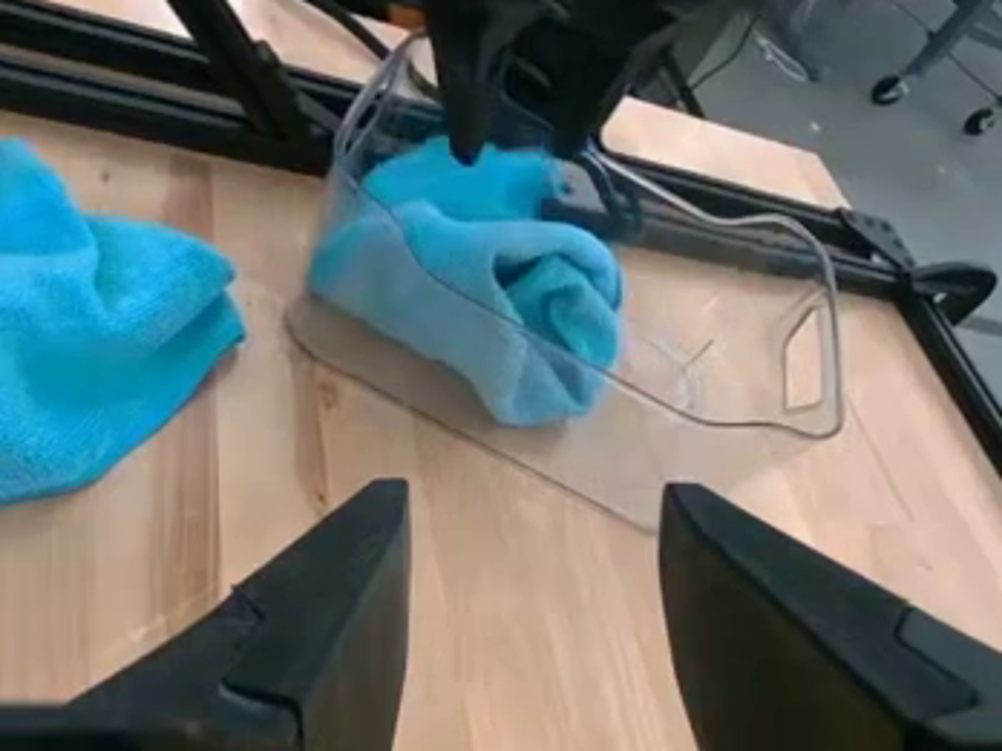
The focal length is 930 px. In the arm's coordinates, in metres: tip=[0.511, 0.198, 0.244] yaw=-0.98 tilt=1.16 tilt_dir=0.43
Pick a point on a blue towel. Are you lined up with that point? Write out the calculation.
Blue towel: pixel (4, 329)
Spot straight below the gripper: below the image
Error right in the image ≈ -0.109 m
Error up in the image ≈ 0.160 m
Image right, in the arm's axes = (cos(yaw), sin(yaw)) = (cos(-0.98), sin(-0.98)) = (0.557, -0.830)
Image up, in the arm's axes = (-sin(yaw), cos(yaw)) = (0.830, 0.557)
Move = error right × image right + error up × image up = -0.109 × (0.557, -0.830) + 0.160 × (0.830, 0.557) = (0.072, 0.180) m
Goal = tip + move = (0.511, 0.198) + (0.072, 0.180) = (0.583, 0.378) m
Length of the move = √(0.072² + 0.180²) = 0.194 m
Lined up (within 0.02 m)? 0.194 ≥ 0.02, so no
